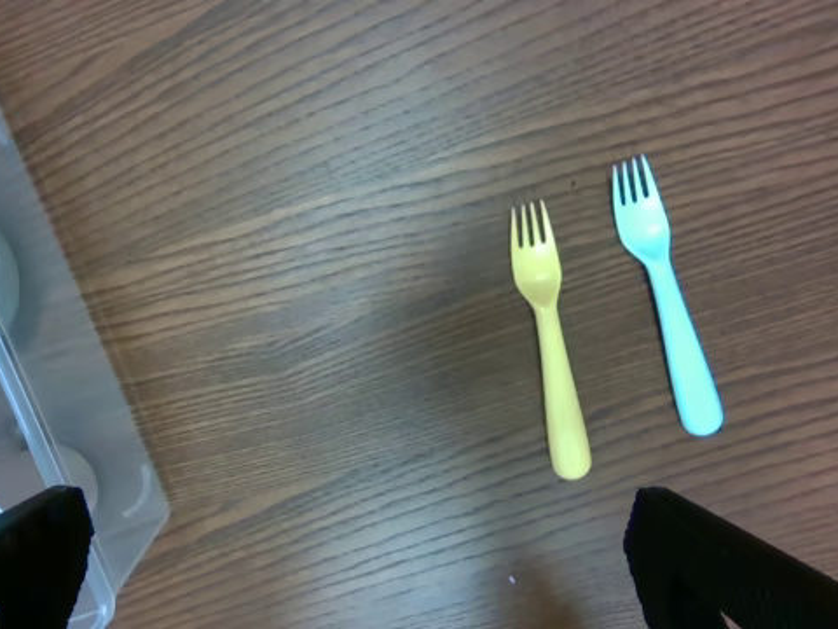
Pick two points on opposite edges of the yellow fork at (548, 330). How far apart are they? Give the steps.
Actual span ≈ 15.7 cm
Edges: (523, 206), (578, 477)
Apparent span = √((578 − 523)² + (477 − 206)²) = 277 px
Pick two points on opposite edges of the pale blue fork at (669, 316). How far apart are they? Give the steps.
Actual span ≈ 15.7 cm
Edges: (625, 162), (704, 436)
Apparent span = √((704 − 625)² + (436 − 162)²) = 285 px
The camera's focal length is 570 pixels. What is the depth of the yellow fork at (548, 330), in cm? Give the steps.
Distance from the camera = focal length × actual span ÷ apparent span = 570 × 15.7 ÷ 277 = 32.3 cm
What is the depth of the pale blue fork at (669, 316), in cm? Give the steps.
Distance from the camera = focal length × actual span ÷ apparent span = 570 × 15.7 ÷ 285 = 31.4 cm
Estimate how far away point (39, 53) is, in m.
0.333
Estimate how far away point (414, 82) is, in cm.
31.0
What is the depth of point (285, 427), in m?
0.349
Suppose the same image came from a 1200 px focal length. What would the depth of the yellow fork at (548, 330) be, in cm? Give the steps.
Distance from the camera = focal length × actual span ÷ apparent span = 1200 × 15.7 ÷ 277 = 68.0 cm
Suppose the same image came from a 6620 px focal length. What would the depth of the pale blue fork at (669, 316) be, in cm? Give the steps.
Distance from the camera = focal length × actual span ÷ apparent span = 6620 × 15.7 ÷ 285 = 364.7 cm
